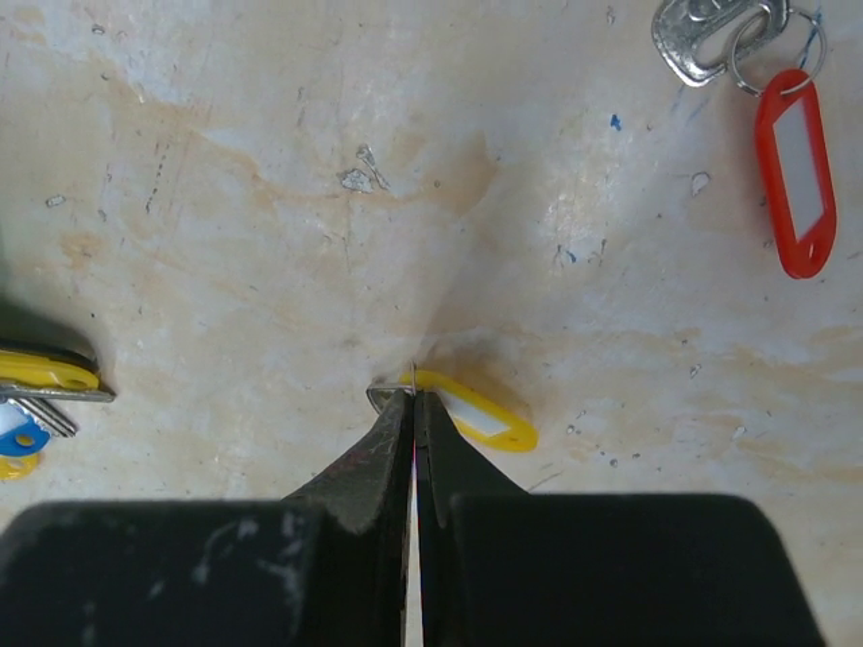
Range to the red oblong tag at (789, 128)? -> Relative to the camera, the red oblong tag at (789, 128) sits at a depth of 11.2 cm.
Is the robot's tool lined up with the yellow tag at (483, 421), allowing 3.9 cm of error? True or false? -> true
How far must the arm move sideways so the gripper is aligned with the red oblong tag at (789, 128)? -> Compared with the fingertips, the red oblong tag at (789, 128) sits off to the side by 8.1 cm to the right.
